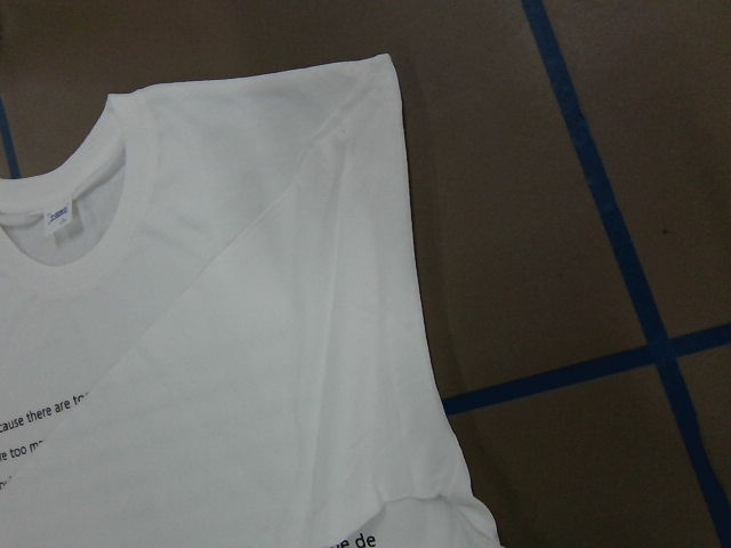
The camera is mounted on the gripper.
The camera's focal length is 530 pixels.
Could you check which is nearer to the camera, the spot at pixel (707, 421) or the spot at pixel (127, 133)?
The spot at pixel (707, 421).

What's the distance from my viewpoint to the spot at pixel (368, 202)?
Roughly 31.4 centimeters.

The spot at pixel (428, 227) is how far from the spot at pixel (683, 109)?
Roughly 14.2 centimeters.

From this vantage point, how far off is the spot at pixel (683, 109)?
Roughly 26.3 centimeters.

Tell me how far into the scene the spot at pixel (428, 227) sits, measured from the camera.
Roughly 30.8 centimeters.

